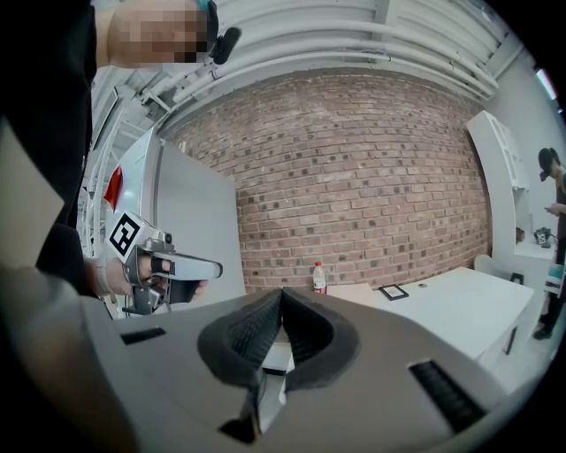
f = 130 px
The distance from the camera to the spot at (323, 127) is 77.1 centimetres.
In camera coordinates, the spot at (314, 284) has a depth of 72.4 centimetres.
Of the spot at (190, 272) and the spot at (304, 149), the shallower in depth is the spot at (190, 272).
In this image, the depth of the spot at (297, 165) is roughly 80.8 centimetres.
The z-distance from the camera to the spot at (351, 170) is 73.9 centimetres.
